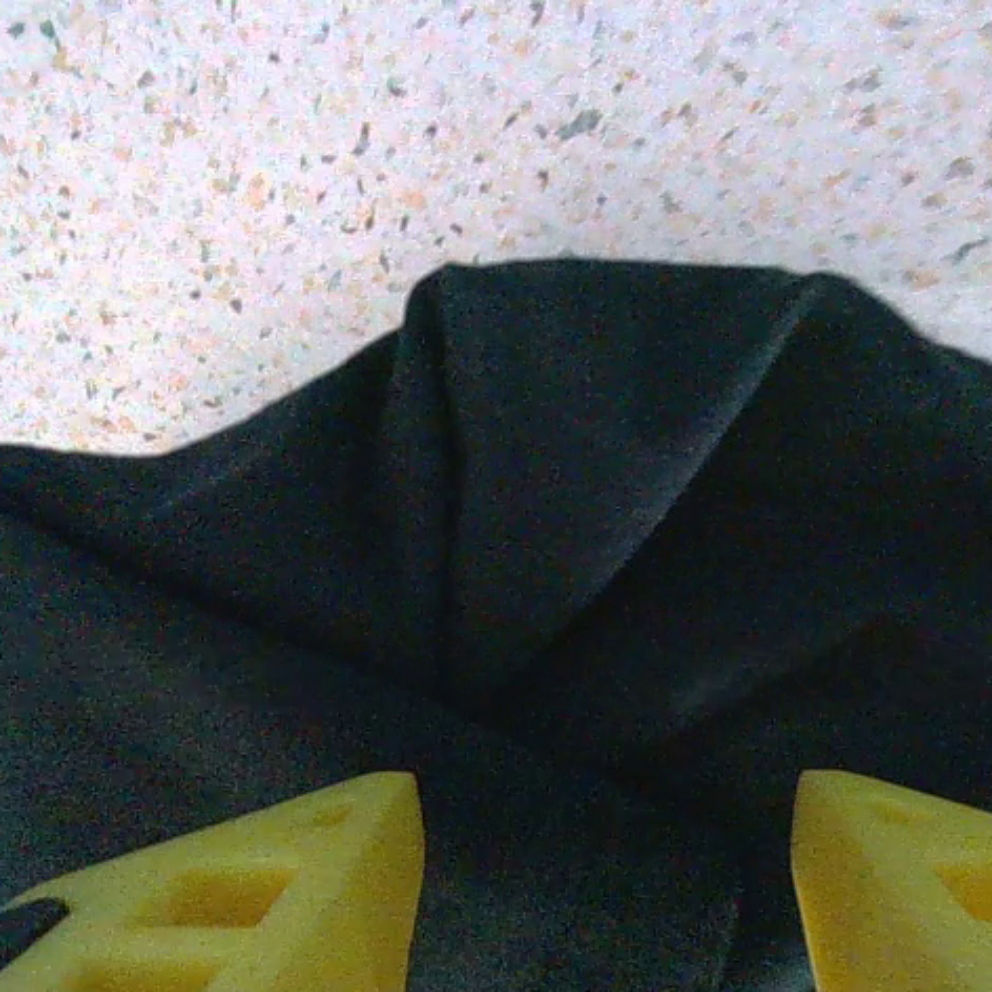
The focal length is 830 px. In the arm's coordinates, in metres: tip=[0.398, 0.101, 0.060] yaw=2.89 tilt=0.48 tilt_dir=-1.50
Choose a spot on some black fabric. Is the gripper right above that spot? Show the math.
Black fabric: at (629, 543)
Spot straight below the gripper: (631, 754)
Gap right in the image ≈ 0.000 m
Gap up in the image ≈ 0.029 m
Image right, in the arm's axes = (cos(yaw), sin(yaw)) = (cos(2.89), sin(2.89)) = (-0.969, 0.249)
Image up, in the arm's axes = (-sin(yaw), cos(yaw)) = (-0.249, -0.969)
Move = gap right × image right + gap up × image up = 0.000 × (-0.969, 0.249) + 0.029 × (-0.249, -0.969) = (-0.007, -0.028) m
Target = tip + move = (0.398, 0.101) + (-0.007, -0.028) = (0.391, 0.073) m
Distance to move = √((-0.007)² + (-0.028)²) = 0.029 m
Lined up (within 0.02 m)? 0.029 ≥ 0.02, so no
